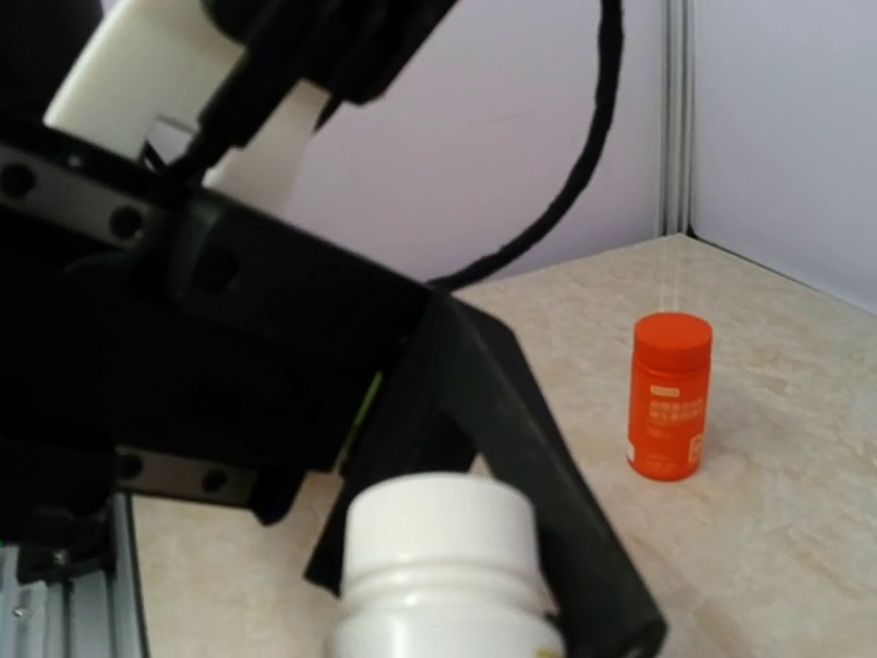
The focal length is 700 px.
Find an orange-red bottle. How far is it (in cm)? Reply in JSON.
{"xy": [672, 342], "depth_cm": 42.4}
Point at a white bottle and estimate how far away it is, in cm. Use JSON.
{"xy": [443, 581], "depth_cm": 8.3}
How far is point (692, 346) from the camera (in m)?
0.418
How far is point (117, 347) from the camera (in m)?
0.113
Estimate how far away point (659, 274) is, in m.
0.785
